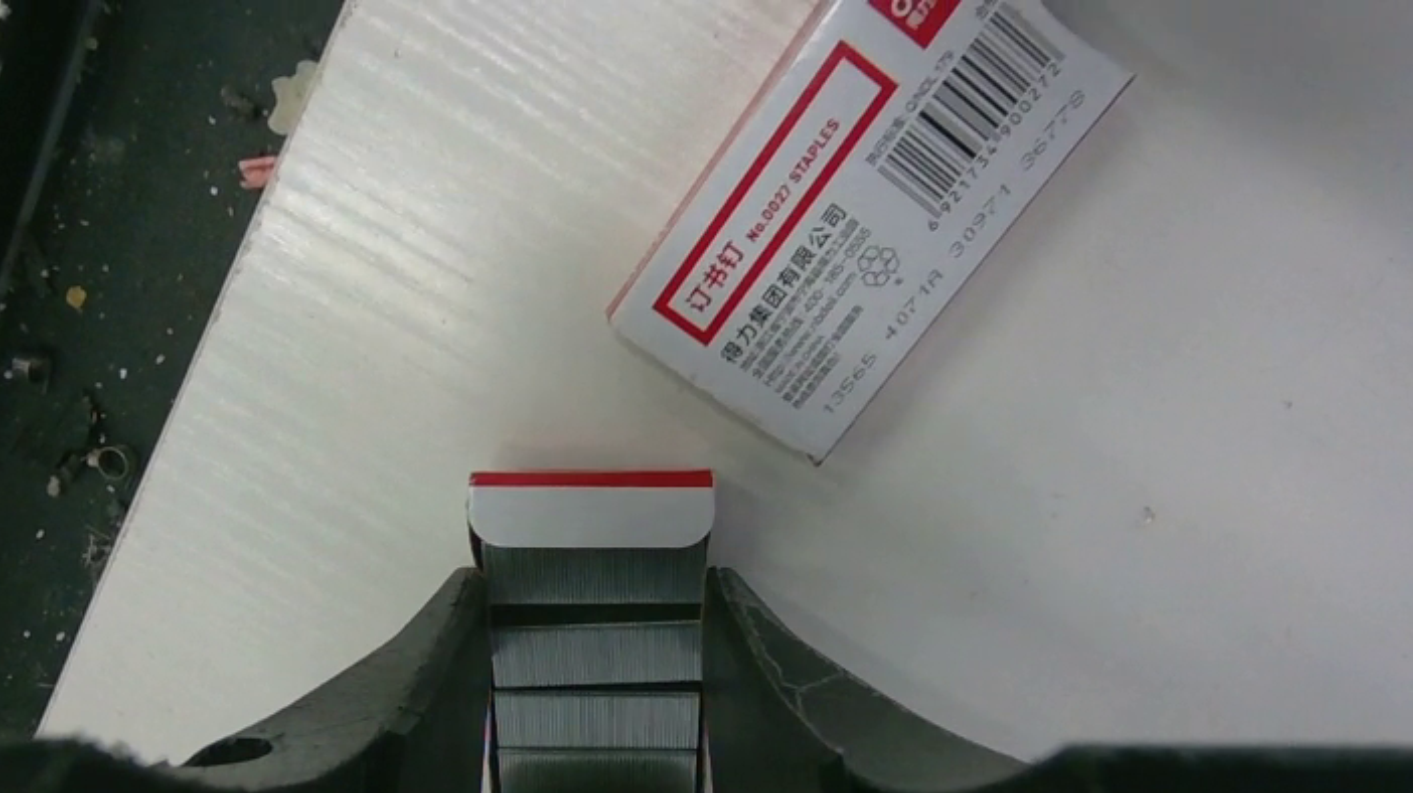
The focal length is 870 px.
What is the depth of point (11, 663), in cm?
18.4
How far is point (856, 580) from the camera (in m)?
0.153
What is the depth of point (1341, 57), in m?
0.122
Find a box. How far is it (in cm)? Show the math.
Location: (928, 101)
Endpoints: (751, 107), (967, 275)
Apparent size = √((967 − 751)² + (275 − 107)²) = 274 px
Real size ≈ 3.9 cm
Distance = focal length × real size ÷ apparent size = 870 × 3.9 ÷ 274 = 12.4 cm
